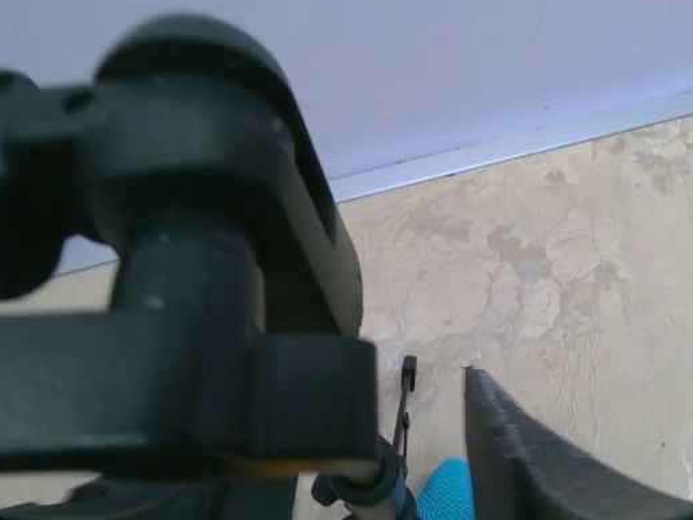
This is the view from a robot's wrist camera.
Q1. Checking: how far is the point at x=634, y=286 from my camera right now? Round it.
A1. 34 centimeters

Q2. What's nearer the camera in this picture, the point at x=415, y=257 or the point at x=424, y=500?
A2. the point at x=424, y=500

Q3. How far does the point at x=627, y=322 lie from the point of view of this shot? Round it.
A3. 33 centimeters

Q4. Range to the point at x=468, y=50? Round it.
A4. 36 centimeters

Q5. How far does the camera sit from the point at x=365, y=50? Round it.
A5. 35 centimeters

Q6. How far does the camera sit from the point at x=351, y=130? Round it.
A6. 40 centimeters

